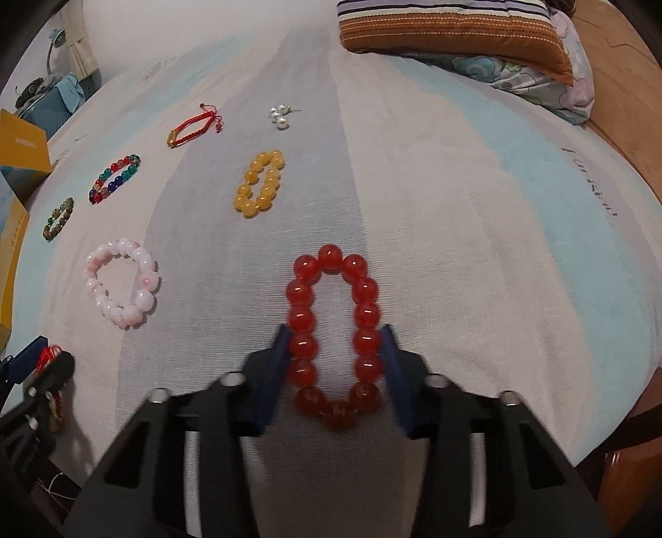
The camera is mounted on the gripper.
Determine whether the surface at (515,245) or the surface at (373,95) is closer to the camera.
surface at (515,245)
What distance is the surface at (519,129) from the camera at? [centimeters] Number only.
25.1
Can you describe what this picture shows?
A black gripper holds a bracelet of red beads above a striped cloth on which several other pieces of jewellery are laid out, with a pillow at the top.
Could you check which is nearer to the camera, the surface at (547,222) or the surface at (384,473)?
surface at (384,473)
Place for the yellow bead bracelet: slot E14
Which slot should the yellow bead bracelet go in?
Slot E14
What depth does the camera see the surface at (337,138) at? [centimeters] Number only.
19.5
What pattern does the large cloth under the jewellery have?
It has wide, pale stripes in grey, cream and light blue.
